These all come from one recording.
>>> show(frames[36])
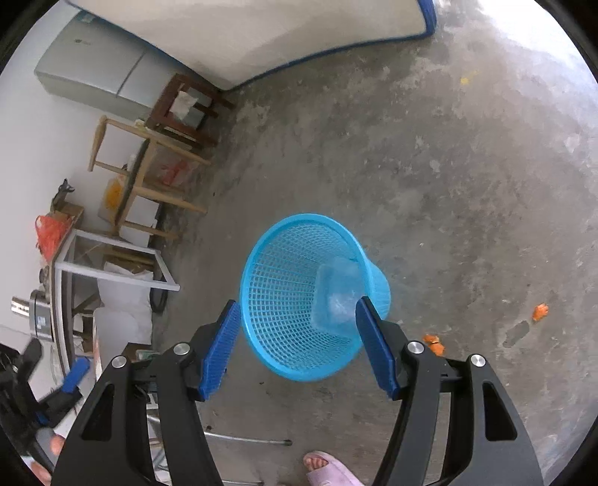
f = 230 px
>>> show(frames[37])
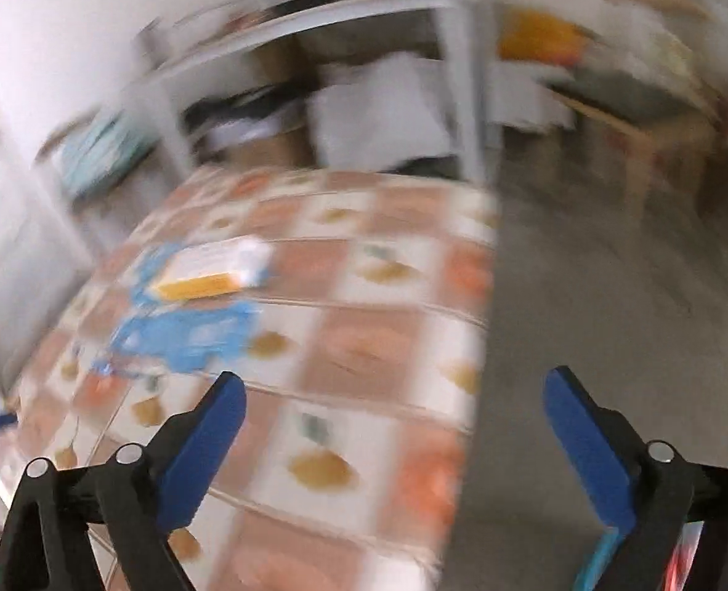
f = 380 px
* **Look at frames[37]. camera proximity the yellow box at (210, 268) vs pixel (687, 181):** the yellow box at (210, 268)
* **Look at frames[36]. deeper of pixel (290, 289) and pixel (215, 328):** pixel (290, 289)
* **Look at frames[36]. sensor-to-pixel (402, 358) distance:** 7.1 centimeters
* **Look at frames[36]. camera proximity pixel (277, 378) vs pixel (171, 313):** pixel (277, 378)
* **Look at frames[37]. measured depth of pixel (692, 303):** 71.7 centimeters
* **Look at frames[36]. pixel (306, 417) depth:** 48.7 centimeters
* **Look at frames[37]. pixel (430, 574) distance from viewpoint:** 20.0 centimeters
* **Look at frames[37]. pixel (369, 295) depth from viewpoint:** 36.3 centimeters
